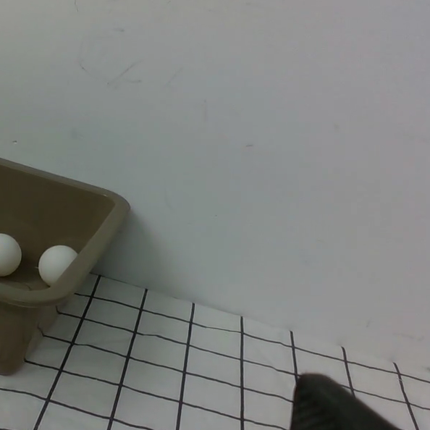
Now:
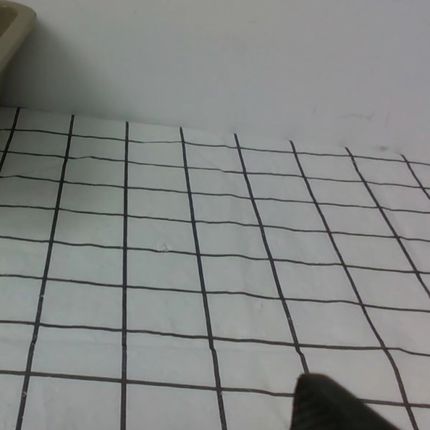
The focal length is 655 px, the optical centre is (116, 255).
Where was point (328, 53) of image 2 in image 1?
[385, 278]
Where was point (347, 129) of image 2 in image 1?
[397, 346]
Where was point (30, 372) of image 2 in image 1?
out of view
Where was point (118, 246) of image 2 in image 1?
out of view
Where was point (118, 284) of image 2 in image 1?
out of view
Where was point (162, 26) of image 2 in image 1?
[238, 230]
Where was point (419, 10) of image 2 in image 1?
out of view
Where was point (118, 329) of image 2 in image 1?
out of view
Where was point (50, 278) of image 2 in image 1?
out of view
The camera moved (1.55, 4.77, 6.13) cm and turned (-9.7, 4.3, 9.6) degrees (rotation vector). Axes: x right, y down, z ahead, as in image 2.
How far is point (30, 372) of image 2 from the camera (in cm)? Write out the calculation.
Same point in image 1: out of view, so can't triangulate
Depth ≈ 32.9 cm
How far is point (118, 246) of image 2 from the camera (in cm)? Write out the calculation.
Same point in image 1: out of view, so can't triangulate
Depth ≈ 42.7 cm
